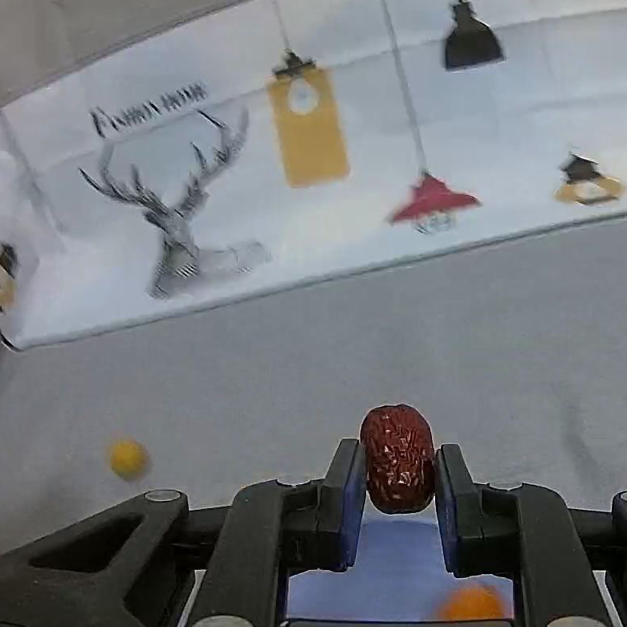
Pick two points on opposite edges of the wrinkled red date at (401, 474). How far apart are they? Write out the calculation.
True size ≈ 2.6 cm
Opposite edges: (392, 405), (407, 513)
Size in the image = √((407 - 392)² + (513 - 405)²) = 109 px
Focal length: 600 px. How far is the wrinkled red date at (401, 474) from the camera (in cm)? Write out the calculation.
Depth = focal length · true size / size in the image = 600 · 2.6 / 109 = 14.3 cm
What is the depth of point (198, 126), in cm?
56.6
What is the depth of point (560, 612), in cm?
6.1
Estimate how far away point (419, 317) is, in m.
0.43
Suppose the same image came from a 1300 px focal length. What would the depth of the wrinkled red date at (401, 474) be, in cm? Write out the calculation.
Depth = focal length · true size / size in the image = 1300 · 2.6 / 109 = 31.0 cm
